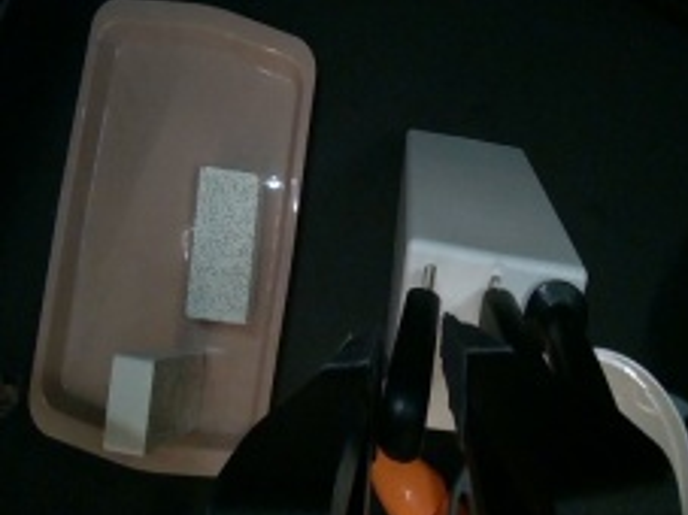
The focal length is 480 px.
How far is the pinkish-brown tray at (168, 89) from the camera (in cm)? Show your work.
True size ~ 15.0 cm
Edge pixels: (60, 220), (290, 256)
Size in pixels = sqrt((290 - 60)**2 + (256 - 220)**2) = 233 px
Distance = focal length * true size / size in pixels = 480 * 15.0 / 233 = 30.9 cm
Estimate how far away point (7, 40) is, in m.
0.33
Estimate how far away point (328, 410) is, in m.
0.09
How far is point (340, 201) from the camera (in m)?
0.32
